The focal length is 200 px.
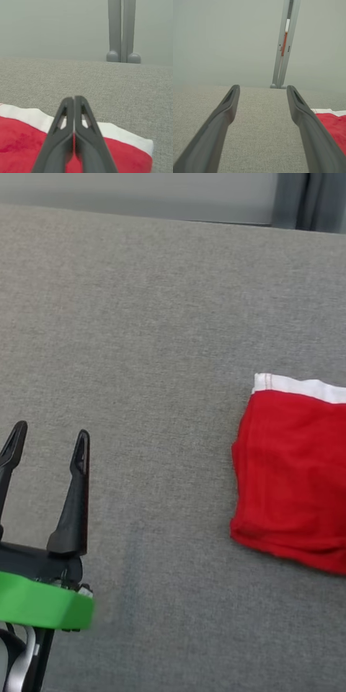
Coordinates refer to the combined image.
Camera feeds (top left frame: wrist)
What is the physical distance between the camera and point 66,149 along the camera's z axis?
0.251 ft

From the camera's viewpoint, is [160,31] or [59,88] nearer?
[59,88]

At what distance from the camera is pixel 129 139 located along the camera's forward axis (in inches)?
5.84

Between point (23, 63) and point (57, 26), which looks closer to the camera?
point (23, 63)

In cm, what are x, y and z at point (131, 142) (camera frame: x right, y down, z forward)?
(3.1, 4.0, 14.6)

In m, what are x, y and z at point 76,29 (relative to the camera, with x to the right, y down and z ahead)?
(-0.034, -0.193, 0.682)

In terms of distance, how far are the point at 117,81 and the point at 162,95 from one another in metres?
0.07

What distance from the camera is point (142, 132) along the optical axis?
8.47 inches

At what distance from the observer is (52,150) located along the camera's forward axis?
0.236ft

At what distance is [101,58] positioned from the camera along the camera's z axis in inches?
28.22

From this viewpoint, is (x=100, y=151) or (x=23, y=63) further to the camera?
(x=23, y=63)

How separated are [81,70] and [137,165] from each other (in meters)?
0.23

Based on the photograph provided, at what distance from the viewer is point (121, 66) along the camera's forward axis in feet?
1.16

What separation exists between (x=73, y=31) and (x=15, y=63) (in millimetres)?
340

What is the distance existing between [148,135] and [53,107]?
0.385 feet

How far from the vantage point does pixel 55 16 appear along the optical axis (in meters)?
0.68

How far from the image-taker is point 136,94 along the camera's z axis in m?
0.27
